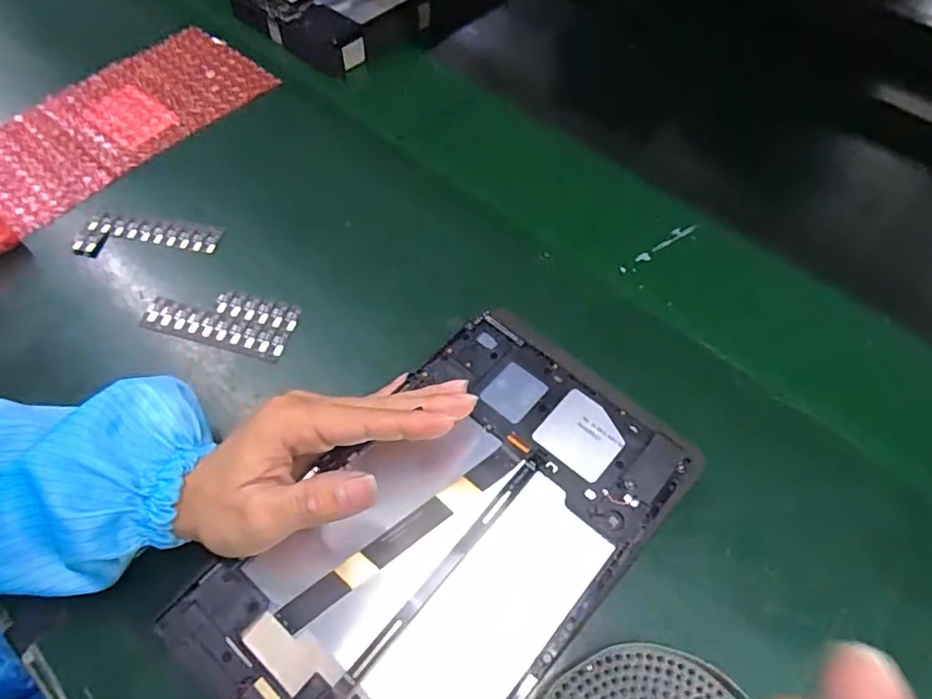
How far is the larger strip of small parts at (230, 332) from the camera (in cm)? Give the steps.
Edges: (152, 300), (292, 336)
Physical span ≈ 9.7 cm
Span in pixels = sqrt((292 - 152)^2 + (336 - 300)^2) = 145 px
Focal length ≈ 560 px
Distance = focal length * physical span / span in pixels = 560 * 9.7 / 145 = 37.5 cm
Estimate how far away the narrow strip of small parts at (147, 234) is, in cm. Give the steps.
Edges: (75, 237), (223, 234)
Physical span ≈ 10.8 cm
Span in pixels = sqrt((223 - 75)^2 + (237 - 234)^2) = 148 px
Distance = focal length * physical span / span in pixels = 560 * 10.8 / 148 = 40.9 cm
